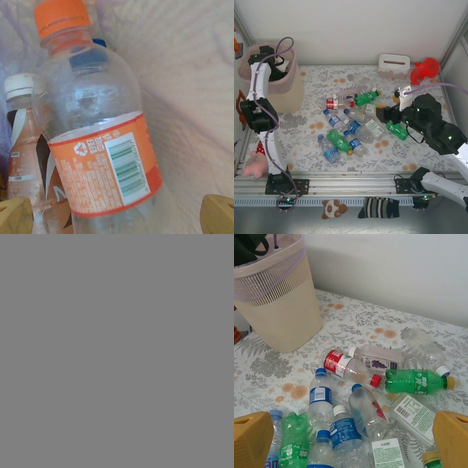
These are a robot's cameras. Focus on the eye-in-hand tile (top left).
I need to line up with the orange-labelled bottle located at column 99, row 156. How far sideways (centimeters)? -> Left: 0.8 cm
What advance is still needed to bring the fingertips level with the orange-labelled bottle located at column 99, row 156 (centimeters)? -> ~2.6 cm
